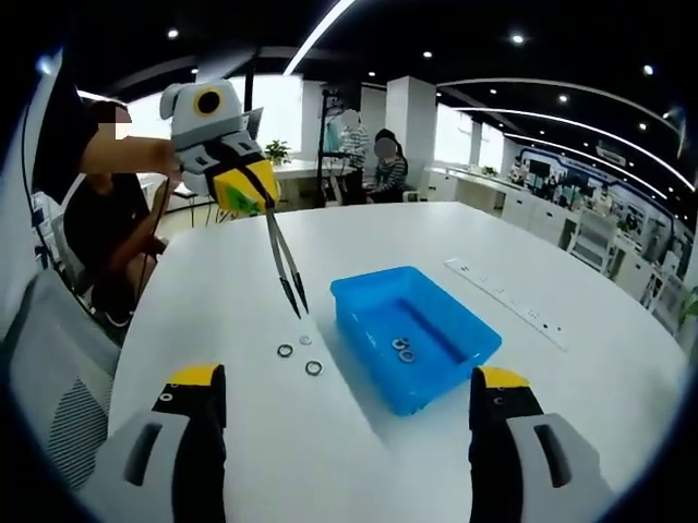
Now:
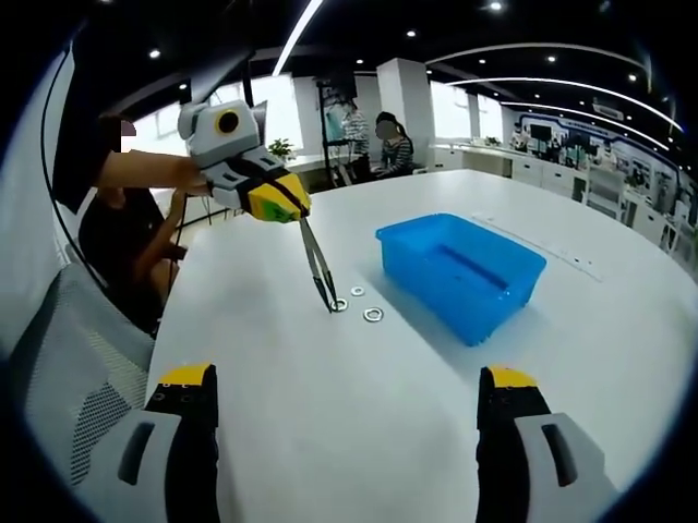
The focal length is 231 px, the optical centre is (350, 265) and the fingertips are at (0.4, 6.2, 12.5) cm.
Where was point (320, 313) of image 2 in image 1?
[268, 353]
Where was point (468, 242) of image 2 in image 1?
[428, 302]
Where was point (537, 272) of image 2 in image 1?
[491, 350]
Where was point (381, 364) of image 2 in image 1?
[310, 419]
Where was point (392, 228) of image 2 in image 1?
[348, 281]
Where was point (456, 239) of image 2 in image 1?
[417, 295]
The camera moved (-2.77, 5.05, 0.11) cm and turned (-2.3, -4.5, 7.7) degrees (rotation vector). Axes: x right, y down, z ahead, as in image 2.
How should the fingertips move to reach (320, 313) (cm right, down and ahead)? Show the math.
Match in image 1: (268, 353)
Lens distortion: too large to triangulate
Depth by eye ~ 23.3 cm
Right of the camera = (x - centre x) * depth / focal length = (320 - 350) * 23.3 / 231 = -3.0 cm
Down from the camera = (y - centre y) * depth / focal length = (313 - 265) * 23.3 / 231 = 4.8 cm
Offset = (right, down, depth) - fingertips = (-3.0, 4.8, 23.3) - (0.4, 6.2, 12.5) = (-3.4, -1.4, 10.8) cm
If I closed now, would that point be between the fingertips? no
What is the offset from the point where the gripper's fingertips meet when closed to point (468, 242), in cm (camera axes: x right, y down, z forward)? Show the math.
Match in image 1: (428, 302)
Lens distortion: too large to triangulate
Depth by eye ~ 27.2 cm
Right of the camera ~ 15.4 cm
Down from the camera ~ -3.1 cm
Offset = (right, down, depth) - fingertips = (15.4, -3.1, 27.2) - (0.4, 6.2, 12.5) = (15.0, -9.3, 14.7) cm
If I closed now, would that point be between the fingertips? no
